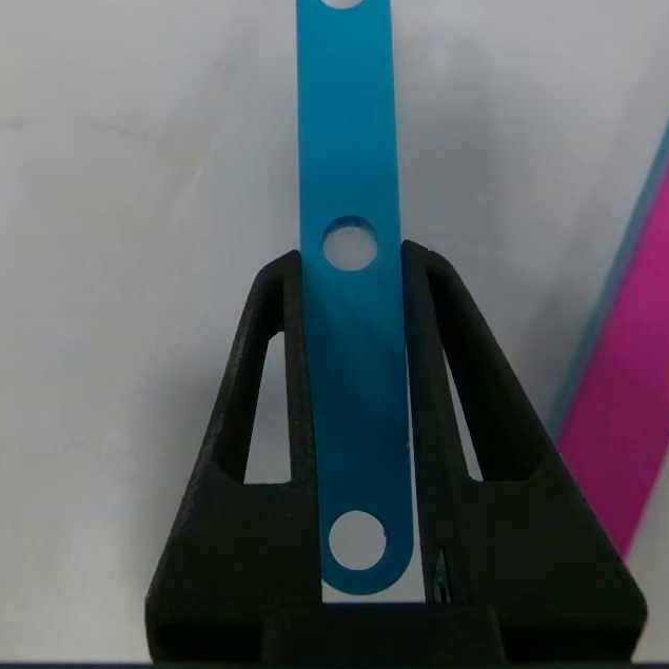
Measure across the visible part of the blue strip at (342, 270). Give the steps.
Actual size ~ 1.8 cm
Edges: (303, 273), (401, 268)
Size in pixels = sqrt((401 - 303)**2 + (273 - 268)**2) = 98 px
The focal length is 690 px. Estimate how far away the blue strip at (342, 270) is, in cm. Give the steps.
Depth = focal length * actual size / size in pixels = 690 * 1.8 / 98 = 12.7 cm
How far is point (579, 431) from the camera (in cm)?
13.4
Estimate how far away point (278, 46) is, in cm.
16.2
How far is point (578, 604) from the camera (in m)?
0.072
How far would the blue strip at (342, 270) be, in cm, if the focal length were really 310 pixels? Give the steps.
Depth = focal length * actual size / size in pixels = 310 * 1.8 / 98 = 5.7 cm
